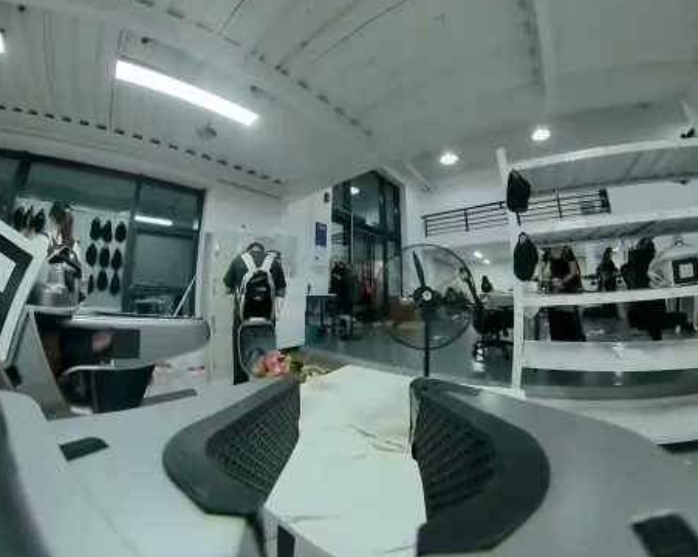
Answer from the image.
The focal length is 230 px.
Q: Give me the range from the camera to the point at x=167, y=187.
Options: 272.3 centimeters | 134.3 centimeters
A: 272.3 centimeters
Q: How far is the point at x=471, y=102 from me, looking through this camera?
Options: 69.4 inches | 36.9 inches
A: 69.4 inches
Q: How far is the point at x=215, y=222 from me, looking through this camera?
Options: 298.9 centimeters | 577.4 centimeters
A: 298.9 centimeters
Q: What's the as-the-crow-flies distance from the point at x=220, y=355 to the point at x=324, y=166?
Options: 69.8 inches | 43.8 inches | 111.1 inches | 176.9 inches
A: 111.1 inches
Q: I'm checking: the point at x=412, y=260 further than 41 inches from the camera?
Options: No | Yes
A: Yes
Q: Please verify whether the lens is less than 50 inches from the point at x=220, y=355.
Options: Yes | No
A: No
